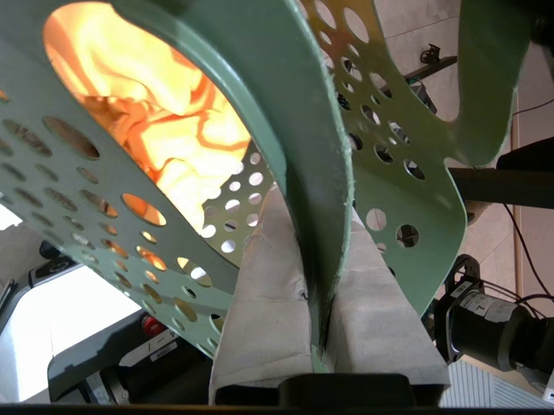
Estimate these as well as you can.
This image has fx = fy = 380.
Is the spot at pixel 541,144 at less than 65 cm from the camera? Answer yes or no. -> No.
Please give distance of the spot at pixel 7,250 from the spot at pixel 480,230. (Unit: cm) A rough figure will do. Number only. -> 139
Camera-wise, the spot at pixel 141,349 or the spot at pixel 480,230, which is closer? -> spot at pixel 141,349
